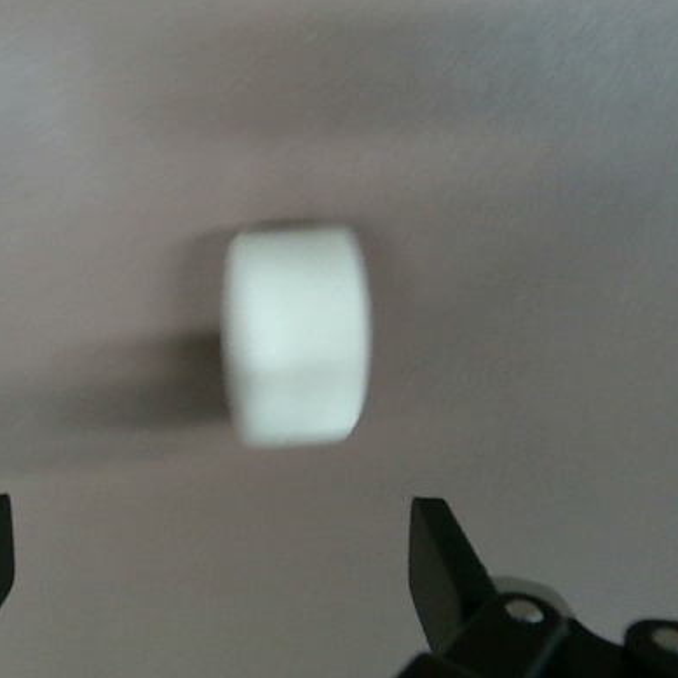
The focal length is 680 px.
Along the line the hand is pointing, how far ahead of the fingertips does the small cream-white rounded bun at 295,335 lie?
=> About 0.4 in
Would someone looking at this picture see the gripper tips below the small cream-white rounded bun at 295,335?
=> Yes
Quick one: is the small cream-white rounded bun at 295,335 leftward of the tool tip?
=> No
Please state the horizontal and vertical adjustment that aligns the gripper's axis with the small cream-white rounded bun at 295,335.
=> Right by 0.8 in, up by 1.9 in
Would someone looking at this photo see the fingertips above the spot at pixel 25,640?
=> Yes
